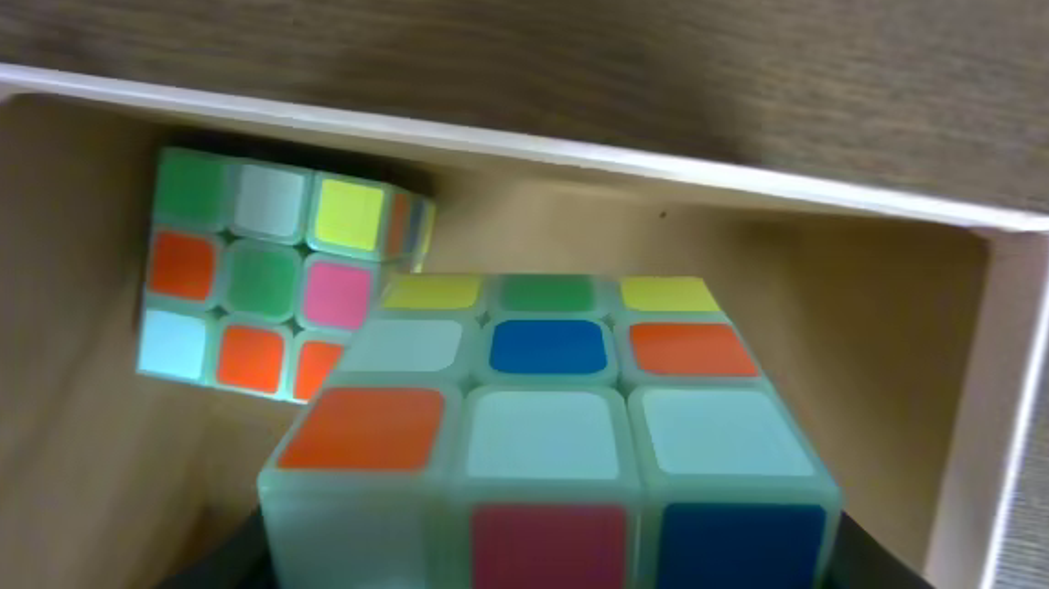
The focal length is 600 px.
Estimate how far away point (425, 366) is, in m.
0.08
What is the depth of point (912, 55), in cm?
19.4
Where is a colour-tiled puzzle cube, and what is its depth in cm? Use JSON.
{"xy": [614, 471], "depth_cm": 6.2}
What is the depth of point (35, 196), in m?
0.11
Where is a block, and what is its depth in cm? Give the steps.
Location: (740, 514)
Endpoints: (644, 487), (834, 485)
Size in pixels = √((834 - 644)² + (487 - 485)²) = 190 px
Actual size ≈ 1.9 cm
Distance = focal length · actual size / size in pixels = 600 · 1.9 / 190 = 6.0 cm
